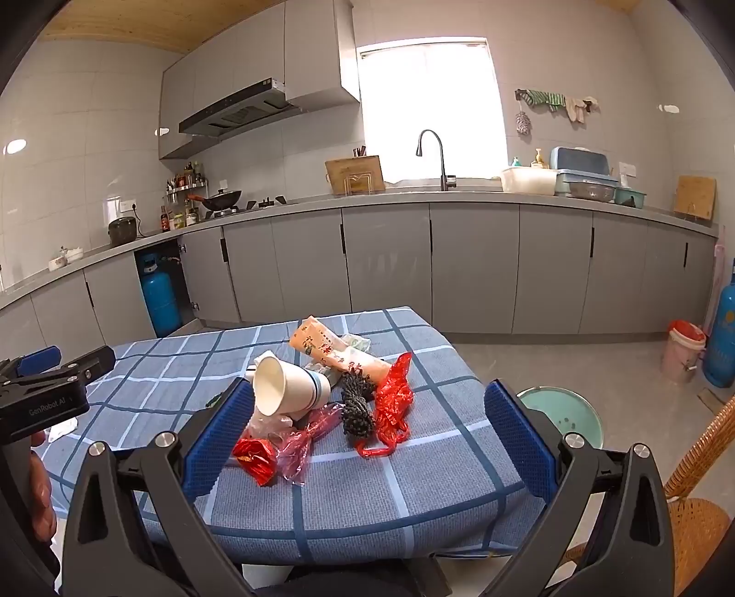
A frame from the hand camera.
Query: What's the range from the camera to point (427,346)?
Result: 0.532 meters
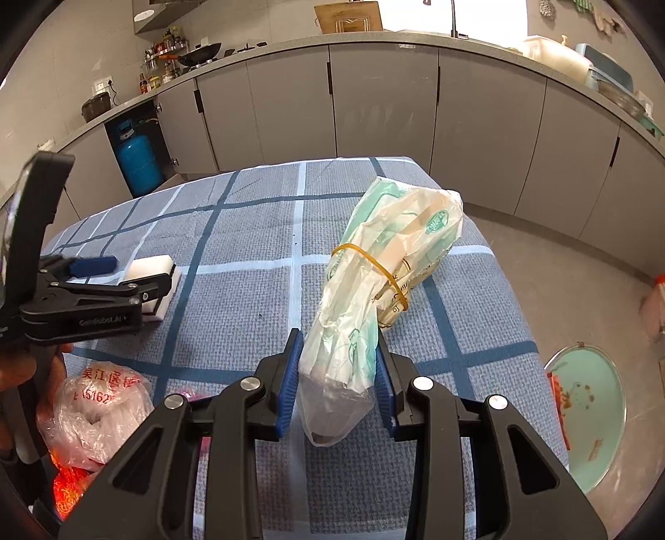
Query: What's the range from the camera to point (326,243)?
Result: 0.235 meters
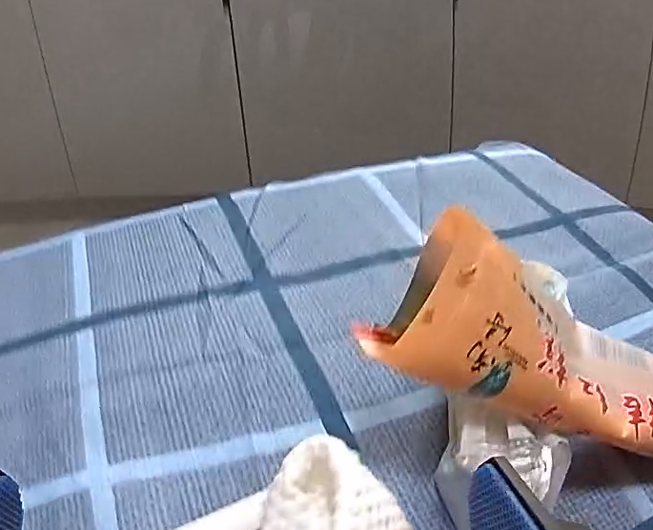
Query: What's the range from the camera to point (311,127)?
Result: 1.192 meters
